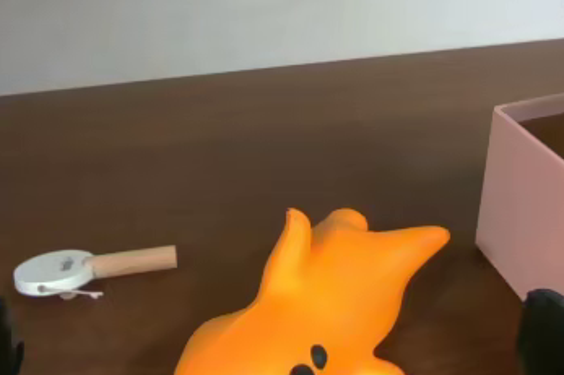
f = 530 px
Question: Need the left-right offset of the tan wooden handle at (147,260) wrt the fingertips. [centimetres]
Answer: left: 8.1 cm

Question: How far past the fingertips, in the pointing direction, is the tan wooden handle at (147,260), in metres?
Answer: ~0.199 m

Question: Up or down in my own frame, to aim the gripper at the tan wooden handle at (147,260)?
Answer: down

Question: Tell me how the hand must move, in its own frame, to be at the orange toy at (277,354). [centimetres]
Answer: right: 0.2 cm, down: 10.2 cm and forward: 8.2 cm

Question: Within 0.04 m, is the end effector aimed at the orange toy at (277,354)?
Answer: no

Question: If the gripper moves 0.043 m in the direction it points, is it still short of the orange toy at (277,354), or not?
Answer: yes

